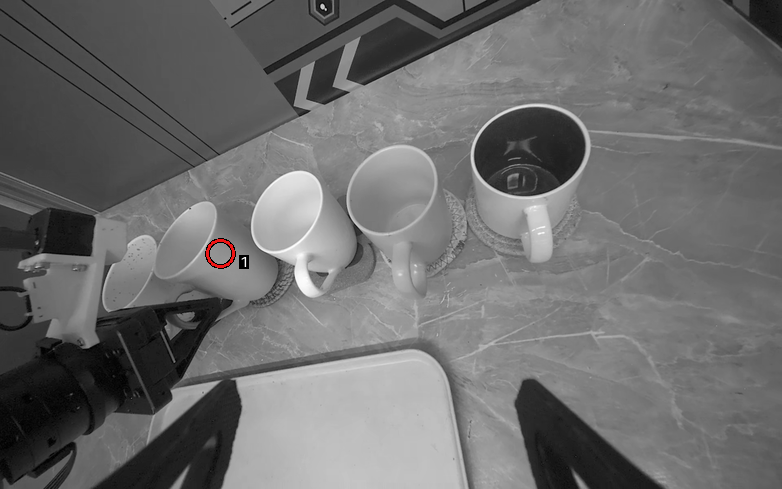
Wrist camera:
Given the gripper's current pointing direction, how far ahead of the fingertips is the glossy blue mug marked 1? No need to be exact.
18 centimetres
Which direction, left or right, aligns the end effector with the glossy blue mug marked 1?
left
